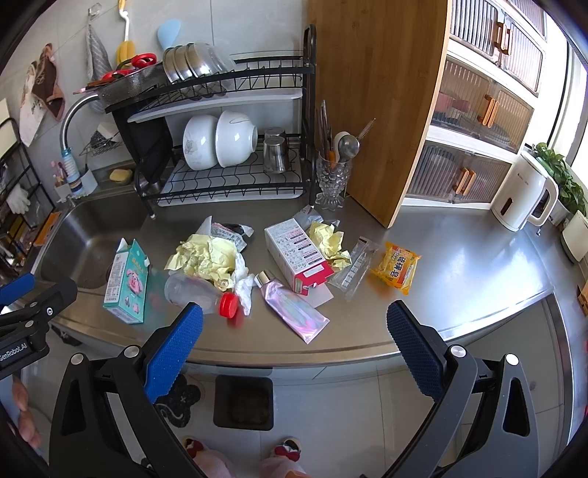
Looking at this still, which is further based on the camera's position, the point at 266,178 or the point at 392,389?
the point at 392,389

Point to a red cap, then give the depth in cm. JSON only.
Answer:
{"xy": [228, 305], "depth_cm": 32.5}

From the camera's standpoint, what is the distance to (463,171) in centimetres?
42.8

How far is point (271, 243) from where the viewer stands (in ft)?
1.287

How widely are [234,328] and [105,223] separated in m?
0.804

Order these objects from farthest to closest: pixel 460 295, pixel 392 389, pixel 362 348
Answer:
pixel 392 389
pixel 460 295
pixel 362 348

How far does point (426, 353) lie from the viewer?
6.7cm

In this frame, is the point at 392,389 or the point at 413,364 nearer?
the point at 413,364

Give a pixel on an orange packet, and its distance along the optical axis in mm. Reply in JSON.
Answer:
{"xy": [397, 266], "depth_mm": 375}

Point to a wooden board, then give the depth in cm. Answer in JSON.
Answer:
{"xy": [378, 103], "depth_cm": 34.0}

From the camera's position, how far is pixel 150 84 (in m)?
0.273

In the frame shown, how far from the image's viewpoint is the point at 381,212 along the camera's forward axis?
0.475m

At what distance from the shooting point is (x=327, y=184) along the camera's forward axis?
1.543 feet

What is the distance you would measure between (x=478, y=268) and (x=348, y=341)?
0.380 metres

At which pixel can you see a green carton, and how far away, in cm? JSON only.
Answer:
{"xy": [126, 281], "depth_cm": 31.0}

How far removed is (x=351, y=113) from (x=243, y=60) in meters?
0.310

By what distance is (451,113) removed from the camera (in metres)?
0.340

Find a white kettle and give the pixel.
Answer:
[521,191]

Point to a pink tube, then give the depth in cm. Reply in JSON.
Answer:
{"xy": [291, 307], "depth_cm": 36.5}

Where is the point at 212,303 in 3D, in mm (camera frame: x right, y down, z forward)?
(-126, 97, 330)

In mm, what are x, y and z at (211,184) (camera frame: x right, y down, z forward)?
(-203, -140, 520)

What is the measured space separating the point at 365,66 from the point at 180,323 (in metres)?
0.468

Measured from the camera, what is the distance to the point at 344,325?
0.348 m
